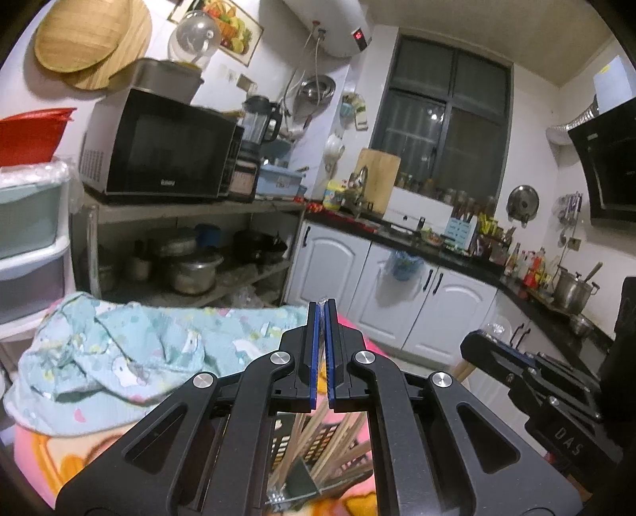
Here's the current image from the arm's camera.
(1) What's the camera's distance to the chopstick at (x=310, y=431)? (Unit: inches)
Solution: 7.6 inches
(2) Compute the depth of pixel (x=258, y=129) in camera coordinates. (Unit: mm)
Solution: 876 millimetres
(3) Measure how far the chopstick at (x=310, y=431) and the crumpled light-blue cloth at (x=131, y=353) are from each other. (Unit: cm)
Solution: 31.3 centimetres
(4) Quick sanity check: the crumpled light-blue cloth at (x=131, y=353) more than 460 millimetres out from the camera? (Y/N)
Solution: N
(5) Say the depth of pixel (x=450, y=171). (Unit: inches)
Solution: 66.5 inches
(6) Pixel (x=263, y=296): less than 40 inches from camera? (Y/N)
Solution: N
